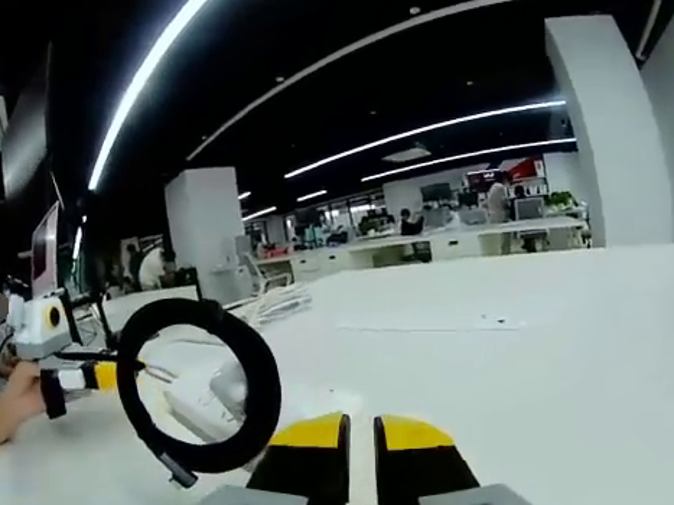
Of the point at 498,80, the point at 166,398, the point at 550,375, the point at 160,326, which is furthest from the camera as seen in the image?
the point at 498,80

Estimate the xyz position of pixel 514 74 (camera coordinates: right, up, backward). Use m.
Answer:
(2.082, 2.275, -2.803)

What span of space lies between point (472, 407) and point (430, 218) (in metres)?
3.280

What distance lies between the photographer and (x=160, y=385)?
0.338m

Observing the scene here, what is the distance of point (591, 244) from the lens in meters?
1.923

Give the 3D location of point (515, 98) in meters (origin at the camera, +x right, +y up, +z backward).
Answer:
(2.454, 2.280, -3.393)

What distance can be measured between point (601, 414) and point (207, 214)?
16.545 ft

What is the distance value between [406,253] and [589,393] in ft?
10.640

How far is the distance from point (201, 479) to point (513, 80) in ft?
14.206

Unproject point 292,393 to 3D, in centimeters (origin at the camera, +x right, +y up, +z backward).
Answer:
(-4.6, -13.6, -27.3)

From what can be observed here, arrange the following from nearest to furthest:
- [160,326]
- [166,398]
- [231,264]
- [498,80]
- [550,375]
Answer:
[160,326]
[550,375]
[166,398]
[498,80]
[231,264]

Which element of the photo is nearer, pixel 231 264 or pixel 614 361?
pixel 614 361

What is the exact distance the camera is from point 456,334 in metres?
0.333

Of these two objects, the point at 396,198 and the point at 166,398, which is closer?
the point at 166,398

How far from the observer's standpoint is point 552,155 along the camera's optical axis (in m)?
4.108

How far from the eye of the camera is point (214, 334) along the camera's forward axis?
0.497 feet

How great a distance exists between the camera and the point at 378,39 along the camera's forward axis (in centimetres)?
234.7

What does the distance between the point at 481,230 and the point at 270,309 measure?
2.060 metres

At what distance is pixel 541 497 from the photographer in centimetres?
8.5

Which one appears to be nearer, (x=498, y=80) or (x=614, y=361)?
(x=614, y=361)

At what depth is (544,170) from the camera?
4.234 m

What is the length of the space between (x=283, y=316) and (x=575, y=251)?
2.490ft

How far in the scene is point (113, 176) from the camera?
3928mm
